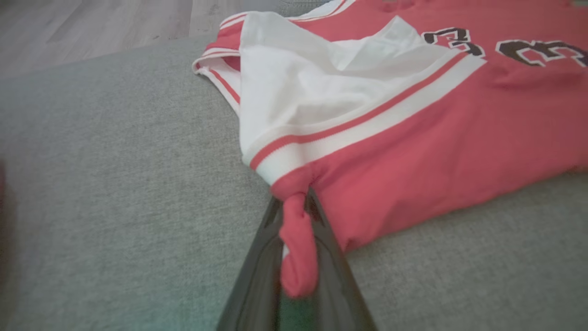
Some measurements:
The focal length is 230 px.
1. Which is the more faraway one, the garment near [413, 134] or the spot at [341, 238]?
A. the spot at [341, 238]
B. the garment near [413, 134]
B. the garment near [413, 134]
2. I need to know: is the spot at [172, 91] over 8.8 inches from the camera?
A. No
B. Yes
A. No
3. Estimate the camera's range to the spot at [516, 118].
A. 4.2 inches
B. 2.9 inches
A. 4.2 inches
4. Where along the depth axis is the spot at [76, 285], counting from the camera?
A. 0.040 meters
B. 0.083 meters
B. 0.083 meters
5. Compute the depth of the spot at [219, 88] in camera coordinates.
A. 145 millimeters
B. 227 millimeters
A. 145 millimeters
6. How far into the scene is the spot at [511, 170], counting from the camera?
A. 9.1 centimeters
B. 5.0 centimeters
A. 9.1 centimeters
